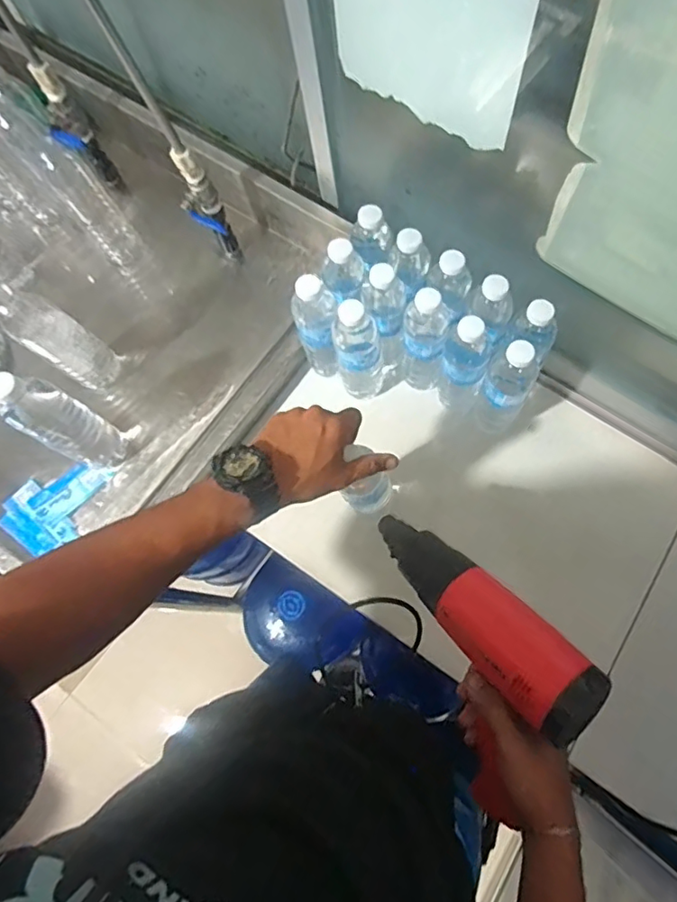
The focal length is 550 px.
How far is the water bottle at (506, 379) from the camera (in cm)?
71.8
